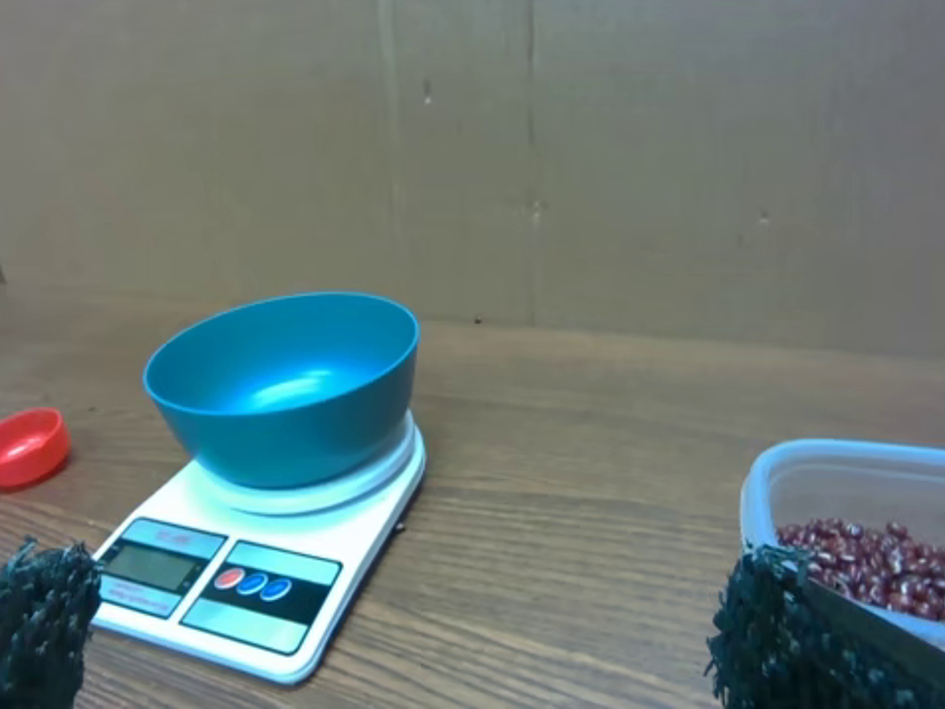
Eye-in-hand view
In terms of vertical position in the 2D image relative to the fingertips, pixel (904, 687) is further down.
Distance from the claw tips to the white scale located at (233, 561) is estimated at 28.4 centimeters.
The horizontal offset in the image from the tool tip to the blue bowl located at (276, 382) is 10.3 centimeters left.
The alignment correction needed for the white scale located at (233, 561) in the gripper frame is 10.0 centimeters left and 17.8 centimeters down.
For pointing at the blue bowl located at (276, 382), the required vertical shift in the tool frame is down.
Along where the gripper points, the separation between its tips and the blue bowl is 34.5 centimeters.
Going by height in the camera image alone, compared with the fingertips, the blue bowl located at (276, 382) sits higher.
